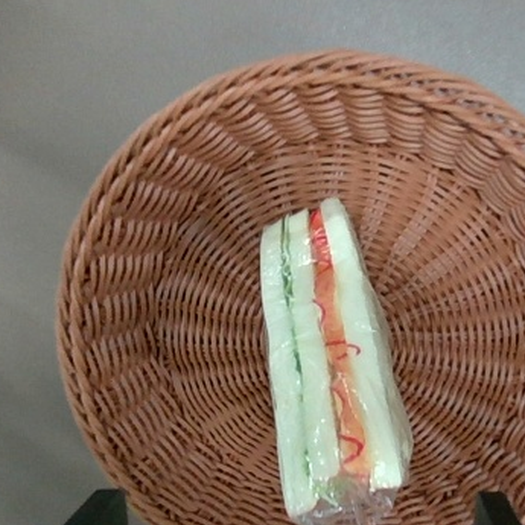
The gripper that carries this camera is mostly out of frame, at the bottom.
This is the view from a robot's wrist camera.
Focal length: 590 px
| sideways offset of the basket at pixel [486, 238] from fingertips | 8.7 cm right. |
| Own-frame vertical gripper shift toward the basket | Up. |
